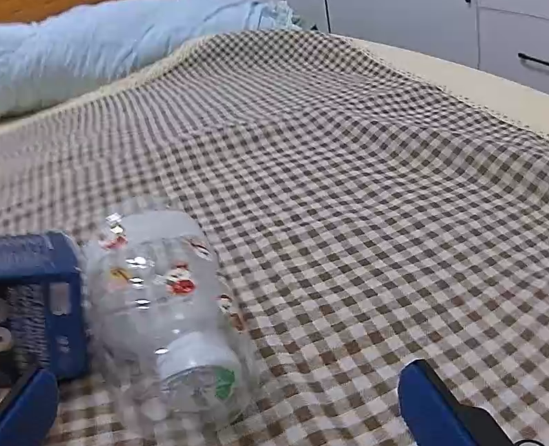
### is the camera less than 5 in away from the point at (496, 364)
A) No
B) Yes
A

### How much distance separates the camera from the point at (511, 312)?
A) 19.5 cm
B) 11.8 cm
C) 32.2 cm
A

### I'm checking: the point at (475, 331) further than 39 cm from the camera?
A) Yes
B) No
B

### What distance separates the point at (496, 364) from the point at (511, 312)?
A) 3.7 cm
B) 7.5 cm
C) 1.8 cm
A

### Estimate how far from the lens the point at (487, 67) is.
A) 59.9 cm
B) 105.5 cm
B

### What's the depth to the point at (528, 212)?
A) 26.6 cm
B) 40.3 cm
A

